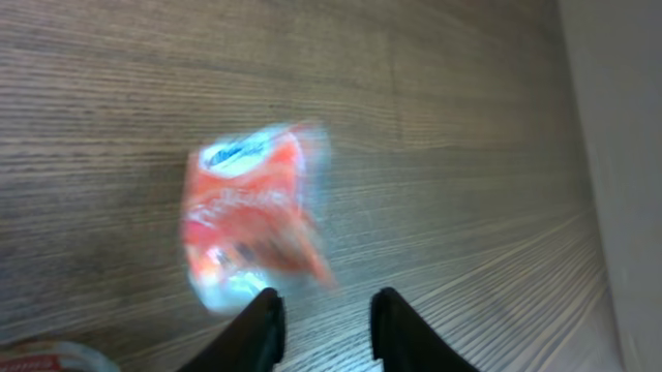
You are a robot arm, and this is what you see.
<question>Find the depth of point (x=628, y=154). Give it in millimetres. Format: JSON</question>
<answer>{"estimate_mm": 542}</answer>
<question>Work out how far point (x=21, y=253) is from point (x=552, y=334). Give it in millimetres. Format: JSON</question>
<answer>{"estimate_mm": 513}</answer>
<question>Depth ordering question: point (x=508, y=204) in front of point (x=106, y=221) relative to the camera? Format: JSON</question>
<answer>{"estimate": false}</answer>
